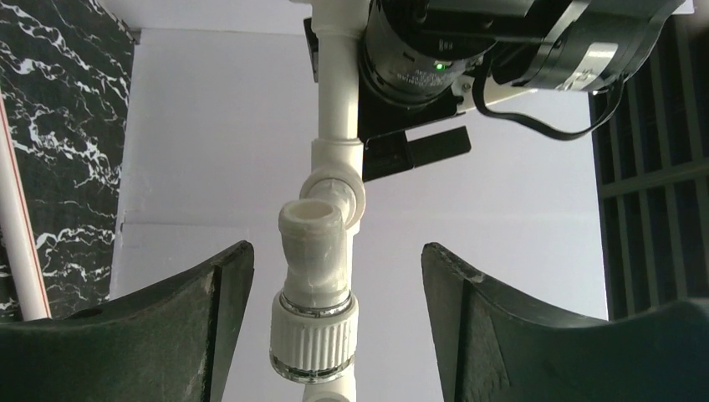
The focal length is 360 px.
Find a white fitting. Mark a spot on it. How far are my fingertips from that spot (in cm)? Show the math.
Where the fingertips would meet: pixel (336, 247), depth ≈ 14.9 cm
White fitting: pixel (311, 226), depth ≈ 13.2 cm
Ahead = object depth - fingertip depth = 13.2 - 14.9 = -1.7 cm
Right of the fingertips ≈ -0.8 cm
Down from the fingertips ≈ -1.0 cm
Distance = √(ahead² + right² + down²) = √((-1.7)² + (-0.8)² + (-1.0)²) = 2.1 cm
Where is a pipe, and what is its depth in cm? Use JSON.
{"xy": [16, 225], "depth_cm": 40.8}
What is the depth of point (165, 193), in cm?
68.0
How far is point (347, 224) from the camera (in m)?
0.20
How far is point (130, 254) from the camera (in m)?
0.66
